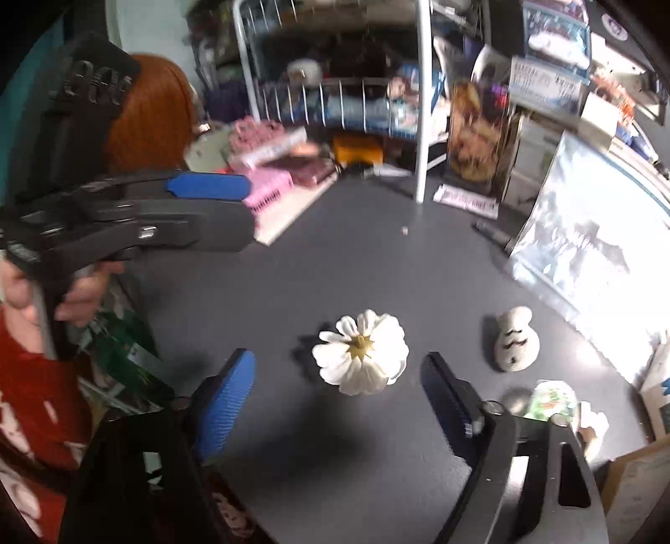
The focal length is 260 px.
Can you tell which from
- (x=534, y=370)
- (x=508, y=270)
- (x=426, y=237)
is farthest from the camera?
(x=426, y=237)

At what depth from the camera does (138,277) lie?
260 millimetres

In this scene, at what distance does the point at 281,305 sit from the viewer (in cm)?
20.9

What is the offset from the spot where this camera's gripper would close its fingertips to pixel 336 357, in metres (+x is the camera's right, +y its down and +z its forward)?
(0.000, 0.007, 0.022)

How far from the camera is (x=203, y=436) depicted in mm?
62

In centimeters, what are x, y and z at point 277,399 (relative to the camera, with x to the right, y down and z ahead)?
(-3.8, 7.6, 15.7)

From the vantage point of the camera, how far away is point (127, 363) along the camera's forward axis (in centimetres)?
53.7

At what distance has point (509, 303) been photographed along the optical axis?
0.605 ft

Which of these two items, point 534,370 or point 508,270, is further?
point 508,270

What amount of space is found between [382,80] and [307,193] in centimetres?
17.5

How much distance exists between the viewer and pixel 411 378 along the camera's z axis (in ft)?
0.519

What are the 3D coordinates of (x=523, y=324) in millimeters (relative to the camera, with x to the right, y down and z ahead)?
(133, 28, 144)

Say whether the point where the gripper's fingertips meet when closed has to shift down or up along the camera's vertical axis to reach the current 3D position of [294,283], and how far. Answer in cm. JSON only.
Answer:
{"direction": "up", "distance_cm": 3.8}

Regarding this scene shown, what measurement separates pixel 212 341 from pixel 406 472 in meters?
0.173

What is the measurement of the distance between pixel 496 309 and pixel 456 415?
146 mm

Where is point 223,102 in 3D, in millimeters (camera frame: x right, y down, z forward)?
(-265, -439, 462)

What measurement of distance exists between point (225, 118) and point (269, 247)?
1.487 feet

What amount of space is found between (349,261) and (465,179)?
22.4 centimetres

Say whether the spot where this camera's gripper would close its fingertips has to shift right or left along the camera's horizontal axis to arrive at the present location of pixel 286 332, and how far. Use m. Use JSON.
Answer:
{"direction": "left", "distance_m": 0.037}

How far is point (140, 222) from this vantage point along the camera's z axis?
7.0 centimetres

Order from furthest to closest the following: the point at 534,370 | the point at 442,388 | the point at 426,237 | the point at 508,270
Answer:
the point at 426,237, the point at 508,270, the point at 534,370, the point at 442,388

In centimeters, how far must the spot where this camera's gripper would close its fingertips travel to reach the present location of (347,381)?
2.5

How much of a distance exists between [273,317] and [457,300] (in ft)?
0.492

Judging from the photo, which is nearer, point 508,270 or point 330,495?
point 330,495

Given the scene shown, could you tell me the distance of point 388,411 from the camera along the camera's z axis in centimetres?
14.6

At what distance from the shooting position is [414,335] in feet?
0.587

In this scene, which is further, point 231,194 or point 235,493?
point 231,194
